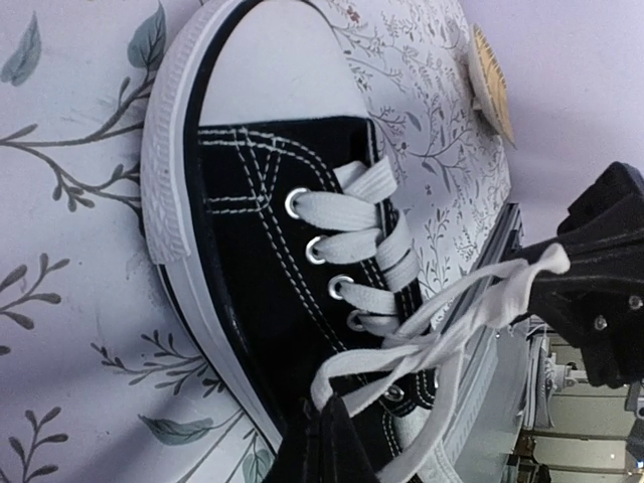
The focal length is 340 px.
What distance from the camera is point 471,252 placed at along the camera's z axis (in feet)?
1.10

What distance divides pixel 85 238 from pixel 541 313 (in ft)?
0.54

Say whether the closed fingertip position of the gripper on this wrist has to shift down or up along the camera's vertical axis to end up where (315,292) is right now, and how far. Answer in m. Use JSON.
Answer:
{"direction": "up", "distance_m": 0.034}

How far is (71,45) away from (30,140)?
1.35 inches

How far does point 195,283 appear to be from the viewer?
87mm

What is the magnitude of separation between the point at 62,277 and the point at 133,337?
0.03 metres

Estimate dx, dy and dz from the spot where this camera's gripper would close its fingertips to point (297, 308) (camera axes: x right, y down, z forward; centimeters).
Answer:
(-0.7, -3.0, 1.2)

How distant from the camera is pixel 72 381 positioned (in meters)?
0.07

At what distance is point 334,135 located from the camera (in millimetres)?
103

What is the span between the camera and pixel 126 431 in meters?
0.08

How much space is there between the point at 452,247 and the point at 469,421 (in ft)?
0.65

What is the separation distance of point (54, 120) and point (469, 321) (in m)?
0.14

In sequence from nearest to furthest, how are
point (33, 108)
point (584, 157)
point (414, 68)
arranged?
point (33, 108), point (414, 68), point (584, 157)

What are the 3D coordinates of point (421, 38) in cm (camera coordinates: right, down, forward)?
(10.2, -19.8, 29.4)

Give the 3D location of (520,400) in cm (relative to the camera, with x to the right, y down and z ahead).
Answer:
(45.7, 37.2, 62.7)

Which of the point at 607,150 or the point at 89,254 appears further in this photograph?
the point at 607,150

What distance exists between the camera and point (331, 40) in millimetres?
107

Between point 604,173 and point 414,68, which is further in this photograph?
point 414,68

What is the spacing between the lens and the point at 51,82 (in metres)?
0.07

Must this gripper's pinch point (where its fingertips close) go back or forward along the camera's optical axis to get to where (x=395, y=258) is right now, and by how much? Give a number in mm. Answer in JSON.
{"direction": "forward", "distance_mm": 20}

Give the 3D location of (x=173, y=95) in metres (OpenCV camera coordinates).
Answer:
(-0.039, -0.038, 0.081)

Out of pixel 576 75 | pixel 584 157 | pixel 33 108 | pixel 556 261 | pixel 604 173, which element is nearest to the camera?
pixel 33 108

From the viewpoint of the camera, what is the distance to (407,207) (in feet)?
0.74

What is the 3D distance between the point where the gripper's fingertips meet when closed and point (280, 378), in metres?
0.02

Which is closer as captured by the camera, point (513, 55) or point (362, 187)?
point (362, 187)

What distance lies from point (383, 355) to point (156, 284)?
7.5 centimetres

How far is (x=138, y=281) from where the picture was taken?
0.310ft
